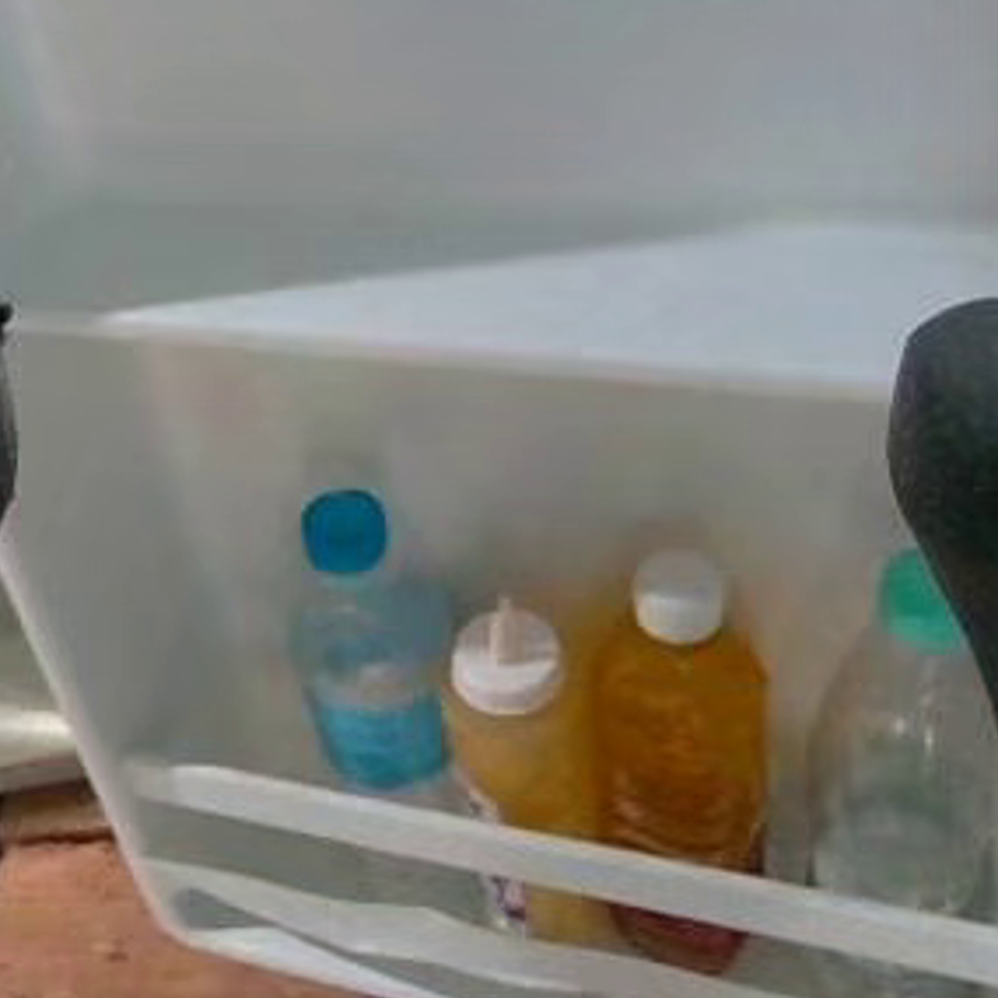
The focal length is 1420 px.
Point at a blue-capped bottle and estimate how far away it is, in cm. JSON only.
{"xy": [369, 621], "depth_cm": 52.0}
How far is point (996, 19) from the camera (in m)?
0.359
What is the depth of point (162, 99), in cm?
45.8
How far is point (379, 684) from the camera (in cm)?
53.1
